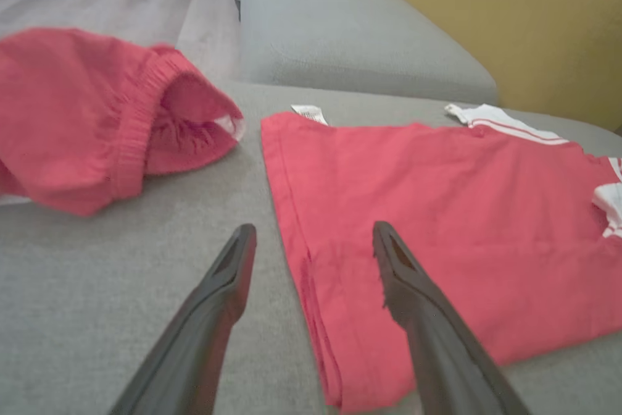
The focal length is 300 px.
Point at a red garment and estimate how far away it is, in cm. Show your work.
Position in the image: (75, 111)
Edge pixels: (72, 212), (90, 33)
Size in pixels = sqrt((90 - 72)^2 + (212 - 33)^2) = 180 px
True size: about 10.6 cm
Distance from the camera = focal length * true size / size in pixels = 300 * 10.6 / 180 = 17.7 cm
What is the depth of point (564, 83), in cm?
61.9
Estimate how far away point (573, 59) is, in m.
0.59
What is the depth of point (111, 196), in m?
0.18
